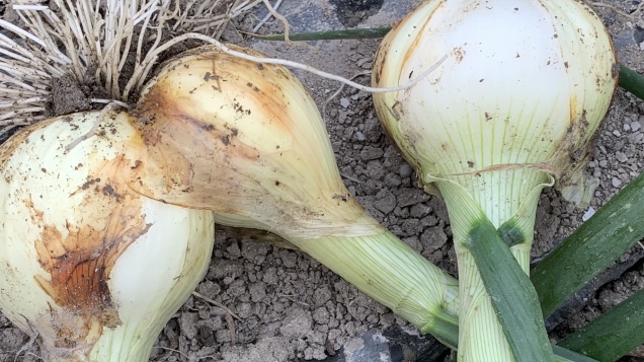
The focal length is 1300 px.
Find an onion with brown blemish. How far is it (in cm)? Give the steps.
Pixel: (278, 176)
Edge pixels: (160, 71), (454, 328)
Size in pixels = √((454 - 160)² + (328 - 71)²) = 390 px
Physical size ≈ 14.0 cm
Distance from the camera = focal length · physical size / size in pixels = 1300 · 14.0 / 390 = 46.7 cm
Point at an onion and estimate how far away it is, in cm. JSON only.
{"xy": [496, 166], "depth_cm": 46.6}
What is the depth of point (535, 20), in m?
0.458
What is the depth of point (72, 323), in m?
0.456
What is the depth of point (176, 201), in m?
0.455
